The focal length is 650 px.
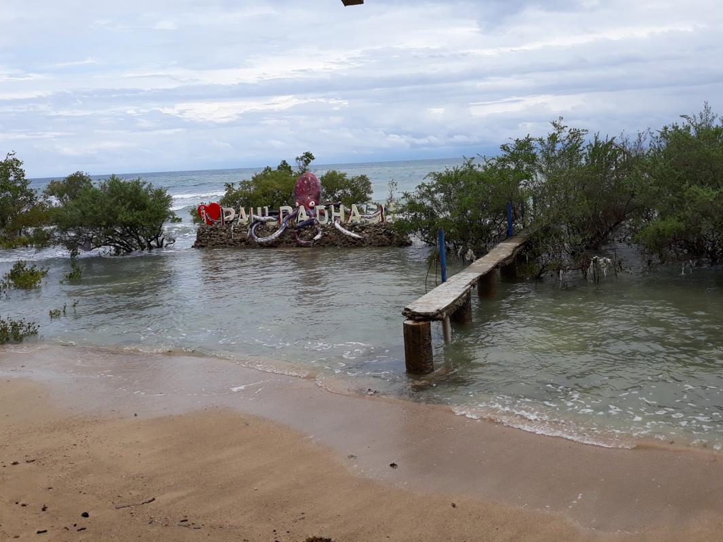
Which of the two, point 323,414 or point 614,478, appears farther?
point 323,414

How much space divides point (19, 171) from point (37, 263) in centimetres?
892

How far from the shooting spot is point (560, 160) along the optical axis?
1586 cm

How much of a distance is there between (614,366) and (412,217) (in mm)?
10979

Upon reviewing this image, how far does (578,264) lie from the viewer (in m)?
14.5

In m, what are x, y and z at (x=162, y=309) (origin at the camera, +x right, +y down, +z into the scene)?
(-4.09, 0.80, 13.45)

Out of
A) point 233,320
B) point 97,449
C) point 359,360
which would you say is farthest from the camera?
point 233,320

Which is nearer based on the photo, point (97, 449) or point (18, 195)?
point (97, 449)

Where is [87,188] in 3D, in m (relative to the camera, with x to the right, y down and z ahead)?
(-10.48, -3.18, 25.08)

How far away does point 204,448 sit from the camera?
6294 mm

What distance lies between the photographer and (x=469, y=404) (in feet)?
23.8

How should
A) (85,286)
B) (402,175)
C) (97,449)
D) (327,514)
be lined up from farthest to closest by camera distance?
1. (402,175)
2. (85,286)
3. (97,449)
4. (327,514)

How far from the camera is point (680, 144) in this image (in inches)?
519

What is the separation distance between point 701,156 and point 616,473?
925 cm

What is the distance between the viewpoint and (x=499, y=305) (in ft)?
40.6

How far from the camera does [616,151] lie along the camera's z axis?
1635cm

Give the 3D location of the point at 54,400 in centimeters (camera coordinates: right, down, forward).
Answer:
(-369, 156, 788)

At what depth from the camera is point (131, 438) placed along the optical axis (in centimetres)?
662

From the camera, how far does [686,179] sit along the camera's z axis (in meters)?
12.9

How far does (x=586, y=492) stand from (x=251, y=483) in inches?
107

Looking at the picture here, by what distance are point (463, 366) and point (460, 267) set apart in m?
8.33

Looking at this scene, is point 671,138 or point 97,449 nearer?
point 97,449

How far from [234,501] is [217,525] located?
1.27ft
